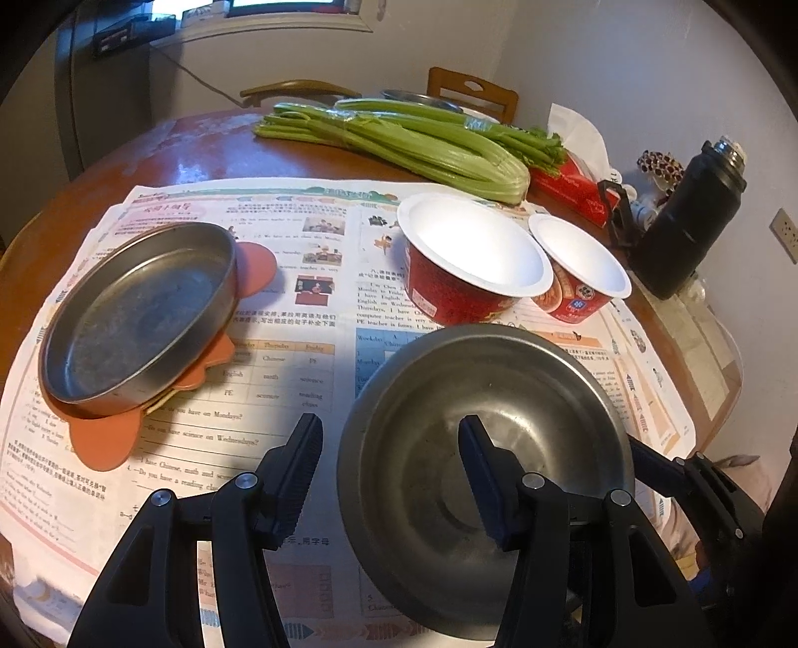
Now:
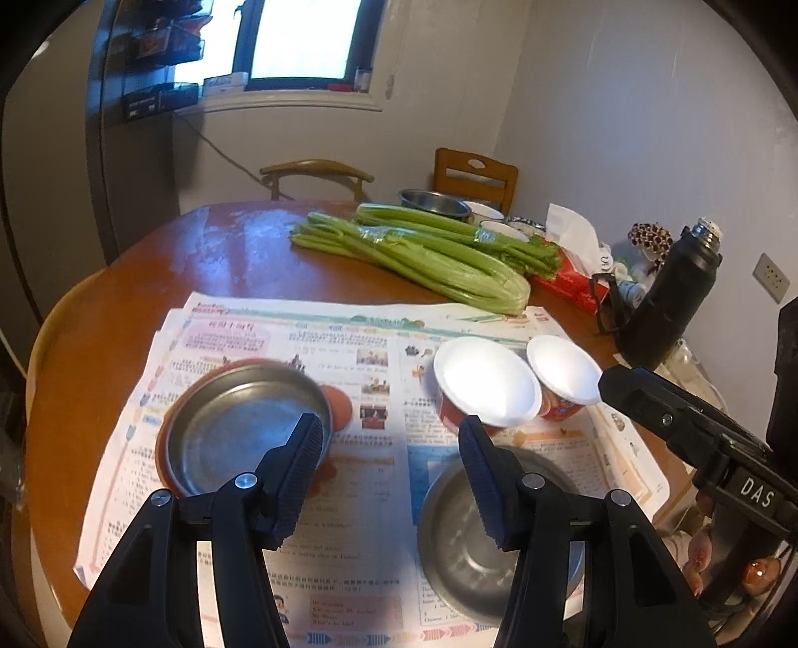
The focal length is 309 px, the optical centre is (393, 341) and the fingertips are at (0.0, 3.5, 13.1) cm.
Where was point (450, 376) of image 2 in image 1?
[426, 234]
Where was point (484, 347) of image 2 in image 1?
[474, 208]
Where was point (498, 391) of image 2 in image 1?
[492, 257]
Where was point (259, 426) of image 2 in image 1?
[160, 300]
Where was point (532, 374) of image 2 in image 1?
[538, 246]
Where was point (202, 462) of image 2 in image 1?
[87, 352]
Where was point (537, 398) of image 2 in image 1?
[547, 272]
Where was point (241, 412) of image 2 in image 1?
[143, 289]
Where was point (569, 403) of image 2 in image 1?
[589, 290]
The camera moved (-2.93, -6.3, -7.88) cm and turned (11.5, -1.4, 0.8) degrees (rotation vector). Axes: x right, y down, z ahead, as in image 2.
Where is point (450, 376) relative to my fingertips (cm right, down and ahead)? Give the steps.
In image 1: (426, 234)
Lens distortion: small
With the camera's turn undone = (426, 234) rotated by (-11.5, 1.4, -0.8) degrees = (431, 299)
Disparity in y = 299 - 376 = -77 px
Pixels from centre = 299 - 341 = -42 px
Depth = (focal length * move down - pixels from centre * move ahead) / disparity = (309 * (-6.3) - (-42) * (-7.88)) / (-77) = (-1946.7 - 330.96) / (-77) = -2277.66 / (-77) = 29.6 cm
Right of the camera: about 5.5 cm
Down from the camera: about 3.5 cm
From the fingertips = (right, down, depth) - fingertips = (5.5, 3.5, 29.6) - (0.0, 3.5, 13.1) = (5.5, 0.0, 16.5) cm
Between the fingers? no
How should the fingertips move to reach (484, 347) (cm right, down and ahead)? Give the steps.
In image 1: (474, 208)
Lens distortion: too large to triangulate
Depth: about 30.7 cm
Right of the camera: about 9.3 cm
Down from the camera: about 0.6 cm
From the fingertips = (right, down, depth) - fingertips = (9.3, 0.6, 30.7) - (0.0, 3.5, 13.1) = (9.3, -2.9, 17.6) cm
Between the fingers? no
